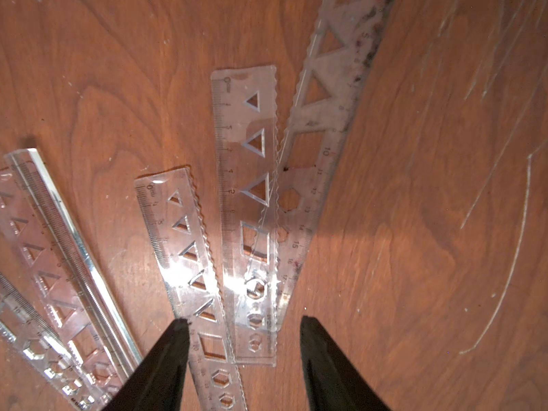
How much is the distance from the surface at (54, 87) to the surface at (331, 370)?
16.4 cm.
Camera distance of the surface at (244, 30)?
10.4 cm.
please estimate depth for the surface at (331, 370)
7.9 cm.
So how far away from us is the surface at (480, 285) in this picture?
15.4 cm.
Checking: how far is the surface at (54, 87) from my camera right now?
10.0 cm.
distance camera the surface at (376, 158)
12.6 cm.
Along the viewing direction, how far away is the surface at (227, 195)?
12.2 cm.
